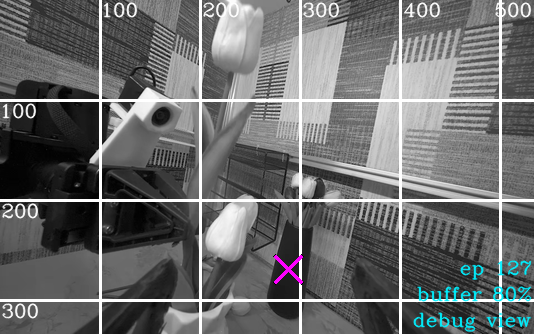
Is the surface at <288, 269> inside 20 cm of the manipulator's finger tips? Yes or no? No.
